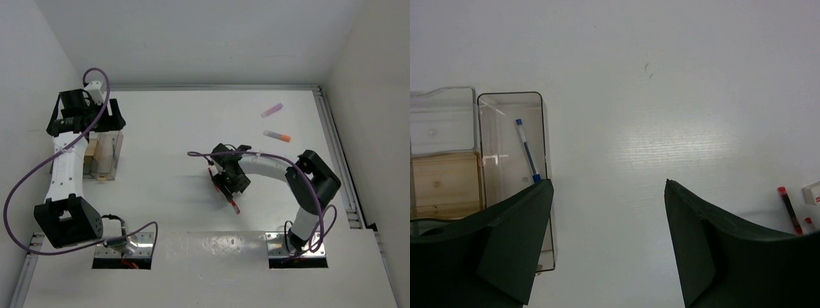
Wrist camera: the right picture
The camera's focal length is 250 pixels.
Prompt: Is the blue pen at (527, 148) leftwards compared to the claw? (Y/N)
Response: Y

Prompt: tool tip to the bin at (510, 95), distance please
Use m. Use a full sentence.
Response: Right now, the bin at (510, 95) is 0.285 m from the gripper tips.

Prompt: how far ahead along the gripper direction is the blue pen at (527, 148)
Use m. Use a full sentence.
Response: Looking down the gripper's axis, the fingertips are behind the blue pen at (527, 148) by 0.161 m.

